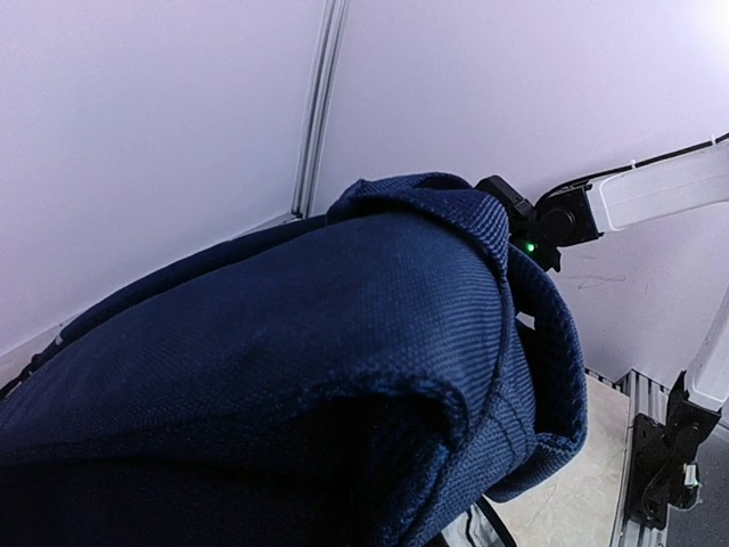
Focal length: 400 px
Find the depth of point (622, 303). 580 mm.
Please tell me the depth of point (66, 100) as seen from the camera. 342 mm.
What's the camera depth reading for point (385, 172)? 733 mm.
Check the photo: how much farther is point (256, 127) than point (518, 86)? 95 mm.
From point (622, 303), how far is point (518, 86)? 392 mm.
